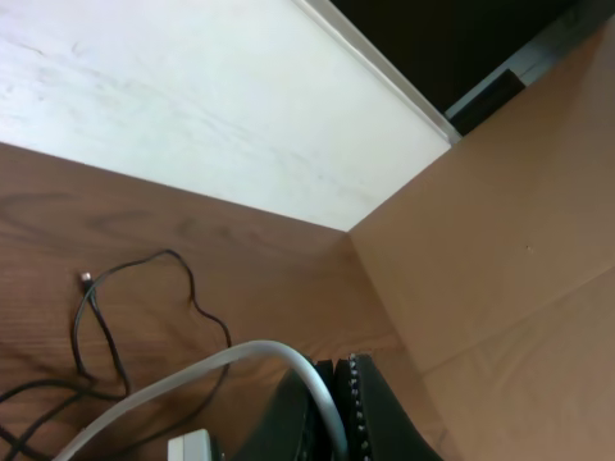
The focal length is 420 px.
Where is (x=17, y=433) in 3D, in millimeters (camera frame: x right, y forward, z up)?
(-246, 366, -172)

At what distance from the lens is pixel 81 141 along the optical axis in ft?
1.876

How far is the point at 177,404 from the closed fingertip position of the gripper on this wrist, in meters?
0.451

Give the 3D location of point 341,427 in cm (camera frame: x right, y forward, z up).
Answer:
(0.6, 7.3, -3.5)

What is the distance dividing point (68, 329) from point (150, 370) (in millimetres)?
98

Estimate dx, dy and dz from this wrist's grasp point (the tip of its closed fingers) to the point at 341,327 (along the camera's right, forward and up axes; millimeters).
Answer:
(65, 743, -161)

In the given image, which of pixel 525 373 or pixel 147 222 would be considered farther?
pixel 525 373

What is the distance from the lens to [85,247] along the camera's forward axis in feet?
1.714

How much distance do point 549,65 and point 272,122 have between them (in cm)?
67.1

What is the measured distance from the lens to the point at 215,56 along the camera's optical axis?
54.3 cm

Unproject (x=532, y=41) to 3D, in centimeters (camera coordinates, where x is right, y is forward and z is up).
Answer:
(53.0, 94.1, 44.6)

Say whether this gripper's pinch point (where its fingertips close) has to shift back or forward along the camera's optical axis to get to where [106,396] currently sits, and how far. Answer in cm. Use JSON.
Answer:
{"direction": "forward", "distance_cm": 34.0}

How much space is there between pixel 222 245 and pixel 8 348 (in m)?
0.358

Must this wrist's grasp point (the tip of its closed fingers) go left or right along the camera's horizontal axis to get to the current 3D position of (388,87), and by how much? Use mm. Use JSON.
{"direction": "right", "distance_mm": 138}

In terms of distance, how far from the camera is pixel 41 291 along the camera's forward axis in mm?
453

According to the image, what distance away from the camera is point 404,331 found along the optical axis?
0.998 meters

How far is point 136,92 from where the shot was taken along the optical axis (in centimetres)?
54.2

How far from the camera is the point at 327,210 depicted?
3.277ft

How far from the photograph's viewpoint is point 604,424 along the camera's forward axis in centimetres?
72.9

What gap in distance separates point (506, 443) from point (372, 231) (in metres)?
0.564

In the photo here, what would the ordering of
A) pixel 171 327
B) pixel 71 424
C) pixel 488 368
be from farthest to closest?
pixel 488 368 > pixel 171 327 > pixel 71 424

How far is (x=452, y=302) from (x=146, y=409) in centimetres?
69.4

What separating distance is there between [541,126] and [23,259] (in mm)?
930

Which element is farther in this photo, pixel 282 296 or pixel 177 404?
pixel 282 296

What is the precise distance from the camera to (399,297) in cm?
101.8

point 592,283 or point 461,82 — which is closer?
point 592,283

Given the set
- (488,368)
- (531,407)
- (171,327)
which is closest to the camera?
(171,327)
